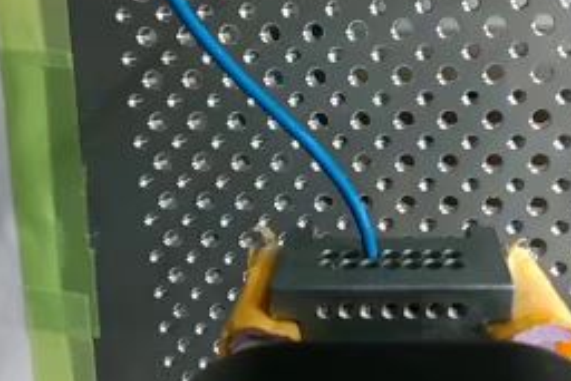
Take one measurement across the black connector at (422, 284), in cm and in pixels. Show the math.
Physical size ≈ 4.0 cm
Edge pixels: (271, 284), (511, 284)
Apparent size = 511 − 271 = 240 px
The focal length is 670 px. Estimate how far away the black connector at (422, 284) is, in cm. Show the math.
Depth = focal length × physical size / apparent size = 670 × 4.0 / 240 = 11.2 cm
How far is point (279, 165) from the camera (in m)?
0.324
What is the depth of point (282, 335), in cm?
11.3
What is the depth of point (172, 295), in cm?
35.1
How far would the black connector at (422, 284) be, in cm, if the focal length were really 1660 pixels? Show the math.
Depth = focal length × physical size / apparent size = 1660 × 4.0 / 240 = 27.7 cm
